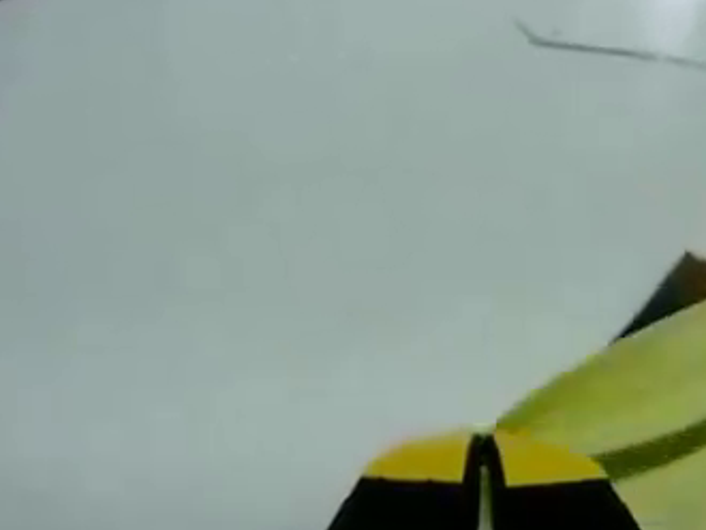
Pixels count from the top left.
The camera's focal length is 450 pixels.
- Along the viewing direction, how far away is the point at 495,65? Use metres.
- 0.303 metres.
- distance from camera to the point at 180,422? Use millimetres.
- 149 millimetres.
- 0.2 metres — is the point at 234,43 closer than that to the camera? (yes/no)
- No.
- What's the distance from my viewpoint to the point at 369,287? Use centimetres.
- 18.2 centimetres.
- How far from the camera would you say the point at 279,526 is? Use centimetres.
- 12.6 centimetres.
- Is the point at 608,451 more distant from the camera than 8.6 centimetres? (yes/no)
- Yes.
